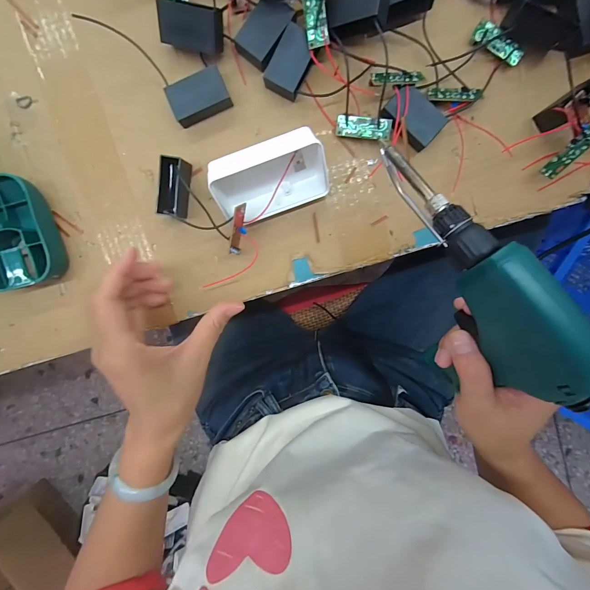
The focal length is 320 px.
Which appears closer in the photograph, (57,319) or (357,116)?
(357,116)

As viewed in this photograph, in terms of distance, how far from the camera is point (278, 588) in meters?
0.185

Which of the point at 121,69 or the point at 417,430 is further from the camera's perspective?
the point at 417,430

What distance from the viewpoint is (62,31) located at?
0.854ft

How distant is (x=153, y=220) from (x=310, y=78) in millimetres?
187

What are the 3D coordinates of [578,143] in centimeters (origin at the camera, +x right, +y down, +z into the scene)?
(22.4, -12.0, 24.8)

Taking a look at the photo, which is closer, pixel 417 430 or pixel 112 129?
pixel 112 129

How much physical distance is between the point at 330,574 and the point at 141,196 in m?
0.310

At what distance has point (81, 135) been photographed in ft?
0.908

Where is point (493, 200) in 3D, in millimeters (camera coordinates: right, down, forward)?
(178, -85, 285)

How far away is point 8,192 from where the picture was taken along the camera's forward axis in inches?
10.81

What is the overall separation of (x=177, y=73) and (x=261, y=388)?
340mm

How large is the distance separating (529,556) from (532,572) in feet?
0.033

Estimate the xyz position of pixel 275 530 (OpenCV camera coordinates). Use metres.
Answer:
(-0.012, 0.146, 0.206)

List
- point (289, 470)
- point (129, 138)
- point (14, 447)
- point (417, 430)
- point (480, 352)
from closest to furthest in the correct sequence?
point (480, 352) < point (289, 470) < point (129, 138) < point (417, 430) < point (14, 447)

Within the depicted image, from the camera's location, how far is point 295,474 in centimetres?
24.9

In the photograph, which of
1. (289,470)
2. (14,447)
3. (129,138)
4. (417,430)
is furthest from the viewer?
(14,447)

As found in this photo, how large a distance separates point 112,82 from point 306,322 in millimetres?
418

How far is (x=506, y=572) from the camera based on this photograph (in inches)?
7.56

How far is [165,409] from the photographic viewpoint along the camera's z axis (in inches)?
9.79

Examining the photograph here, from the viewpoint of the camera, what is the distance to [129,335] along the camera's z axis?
22.7cm

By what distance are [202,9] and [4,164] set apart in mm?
218

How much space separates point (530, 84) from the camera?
0.268 m
